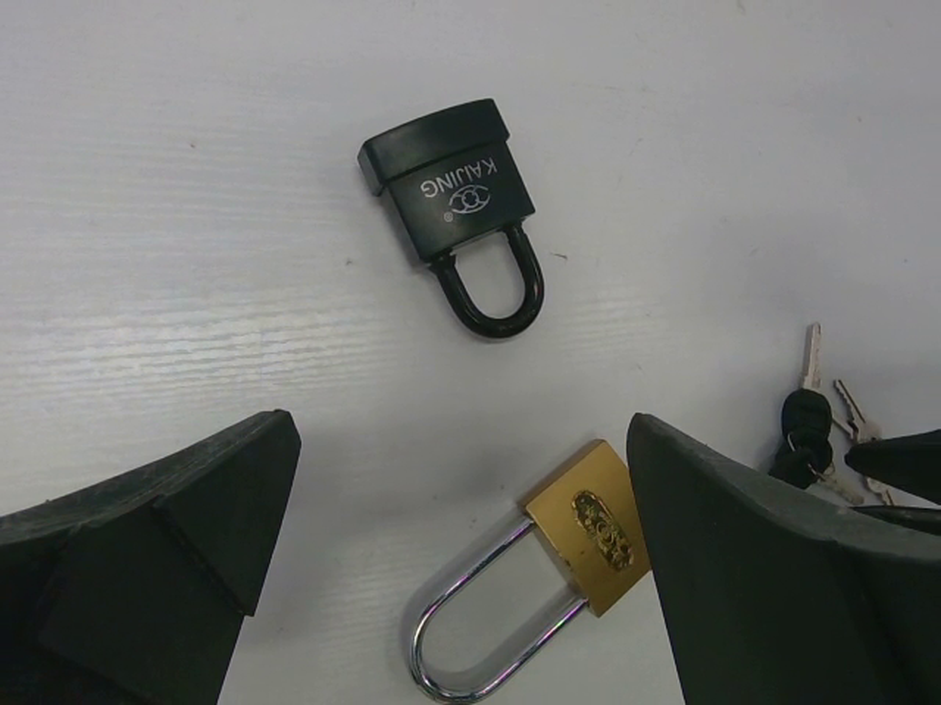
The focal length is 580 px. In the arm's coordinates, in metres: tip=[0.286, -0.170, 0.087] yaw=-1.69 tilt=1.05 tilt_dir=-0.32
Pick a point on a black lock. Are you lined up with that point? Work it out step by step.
Black lock: at (446, 168)
Where the gripper would land if it went straight down: (402, 423)
Error right in the image ~ 0.008 m
Error up in the image ~ 0.093 m
Image right, in the arm's axes = (cos(yaw), sin(yaw)) = (cos(-1.69), sin(-1.69)) = (-0.119, -0.993)
Image up, in the arm's axes = (-sin(yaw), cos(yaw)) = (0.993, -0.119)
Move = error right * image right + error up * image up = 0.008 * (-0.119, -0.993) + 0.093 * (0.993, -0.119) = (0.091, -0.019) m
New position = tip + move = (0.286, -0.170) + (0.091, -0.019) = (0.377, -0.189) m
Distance to move = sqrt(0.091**2 + (-0.019)**2) = 0.093 m
Lined up (within 0.02 m)? 0.093 >= 0.02, so no
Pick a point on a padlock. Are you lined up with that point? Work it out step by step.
Padlock: at (582, 510)
Where the gripper would land if it went straight down: (402, 423)
Error right in the image ~ 0.069 m
Error up in the image ~ -0.033 m
Image right, in the arm's axes = (cos(yaw), sin(yaw)) = (cos(-1.69), sin(-1.69)) = (-0.119, -0.993)
Image up, in the arm's axes = (-sin(yaw), cos(yaw)) = (0.993, -0.119)
Move = error right * image right + error up * image up = 0.069 * (-0.119, -0.993) + (-0.033) * (0.993, -0.119) = (-0.041, -0.065) m
New position = tip + move = (0.286, -0.170) + (-0.041, -0.065) = (0.245, -0.235) m
Distance to move = sqrt((-0.041)**2 + (-0.065)**2) = 0.077 m
Lined up (within 0.02 m)? 0.077 >= 0.02, so no
